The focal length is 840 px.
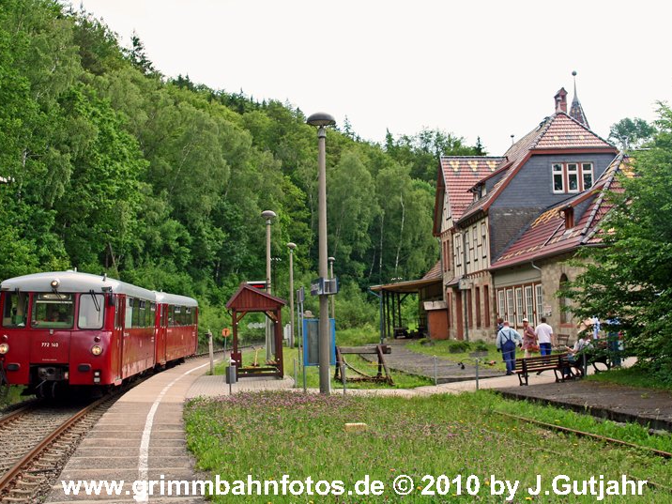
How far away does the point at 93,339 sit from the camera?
17.9 metres

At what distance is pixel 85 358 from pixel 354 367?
47.7 ft

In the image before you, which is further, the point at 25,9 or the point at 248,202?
the point at 248,202

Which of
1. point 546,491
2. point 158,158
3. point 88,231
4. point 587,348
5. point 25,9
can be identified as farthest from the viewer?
point 158,158

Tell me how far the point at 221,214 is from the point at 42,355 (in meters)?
53.4

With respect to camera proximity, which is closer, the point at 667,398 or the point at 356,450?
the point at 356,450

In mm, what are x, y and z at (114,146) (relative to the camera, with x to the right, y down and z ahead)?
(-12700, -6014, 47753)

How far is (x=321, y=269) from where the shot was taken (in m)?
17.8

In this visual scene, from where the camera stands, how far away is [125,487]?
9182 mm

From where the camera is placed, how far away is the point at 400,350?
41.8 metres

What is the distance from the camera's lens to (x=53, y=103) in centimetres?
3967

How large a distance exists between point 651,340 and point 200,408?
980 cm

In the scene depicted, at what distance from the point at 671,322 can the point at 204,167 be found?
1985 inches

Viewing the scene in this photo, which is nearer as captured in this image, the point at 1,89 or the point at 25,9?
the point at 1,89

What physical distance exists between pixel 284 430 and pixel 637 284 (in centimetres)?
1063

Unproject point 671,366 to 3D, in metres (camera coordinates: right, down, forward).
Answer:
(6.88, 2.35, 17.36)

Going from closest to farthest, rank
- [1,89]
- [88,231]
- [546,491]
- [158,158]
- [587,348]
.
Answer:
[546,491] < [587,348] < [1,89] < [88,231] < [158,158]

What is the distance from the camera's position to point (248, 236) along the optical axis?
7355cm

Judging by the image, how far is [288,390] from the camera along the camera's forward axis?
19.8 meters

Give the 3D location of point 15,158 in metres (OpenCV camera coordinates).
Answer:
(-12.09, -3.54, 31.42)

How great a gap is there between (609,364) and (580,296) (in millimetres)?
2072

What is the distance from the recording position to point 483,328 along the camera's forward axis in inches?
1661

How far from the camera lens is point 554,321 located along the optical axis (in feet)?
107
